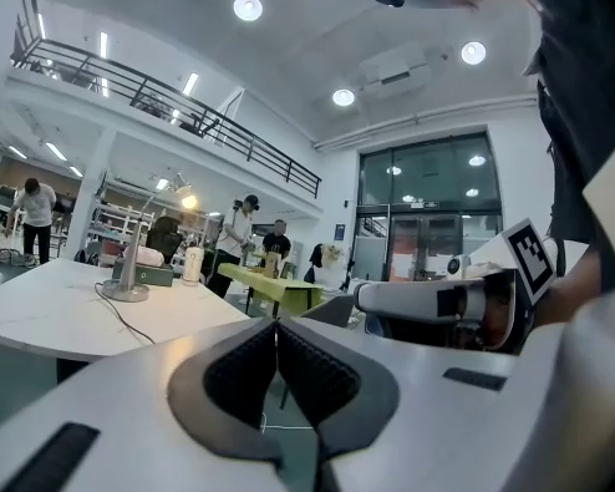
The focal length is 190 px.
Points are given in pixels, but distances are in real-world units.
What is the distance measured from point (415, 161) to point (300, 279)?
4506mm

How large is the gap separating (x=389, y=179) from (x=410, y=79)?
2.516 meters

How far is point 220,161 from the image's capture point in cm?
308.0

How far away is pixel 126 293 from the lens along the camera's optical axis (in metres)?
0.381

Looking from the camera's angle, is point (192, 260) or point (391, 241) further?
point (391, 241)

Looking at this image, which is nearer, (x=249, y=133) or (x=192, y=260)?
(x=192, y=260)

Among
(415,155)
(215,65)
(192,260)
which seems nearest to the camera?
(192,260)

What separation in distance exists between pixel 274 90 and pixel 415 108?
369.8 centimetres

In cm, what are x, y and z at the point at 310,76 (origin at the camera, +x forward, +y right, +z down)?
(364.2, 23.7, -418.7)

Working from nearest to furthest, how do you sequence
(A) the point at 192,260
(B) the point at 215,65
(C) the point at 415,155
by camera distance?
(A) the point at 192,260, (B) the point at 215,65, (C) the point at 415,155

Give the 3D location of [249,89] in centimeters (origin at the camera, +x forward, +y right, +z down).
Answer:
(348.5, -128.1, -380.0)

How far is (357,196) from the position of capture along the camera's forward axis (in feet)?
16.996

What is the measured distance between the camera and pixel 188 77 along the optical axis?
11.039 feet

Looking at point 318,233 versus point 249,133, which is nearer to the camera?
point 249,133

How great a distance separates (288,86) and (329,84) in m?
1.121

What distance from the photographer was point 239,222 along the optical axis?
2203 mm

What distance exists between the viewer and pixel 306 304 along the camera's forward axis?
210.6cm

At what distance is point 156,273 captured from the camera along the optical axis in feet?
1.992

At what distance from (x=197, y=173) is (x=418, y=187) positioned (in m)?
5.105

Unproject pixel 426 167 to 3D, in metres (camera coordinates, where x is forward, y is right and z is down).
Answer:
(4.162, 3.019, -1.860)

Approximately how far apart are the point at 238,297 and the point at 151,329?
3539 millimetres

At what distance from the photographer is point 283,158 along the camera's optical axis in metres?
4.620

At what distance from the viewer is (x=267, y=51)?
292.1cm
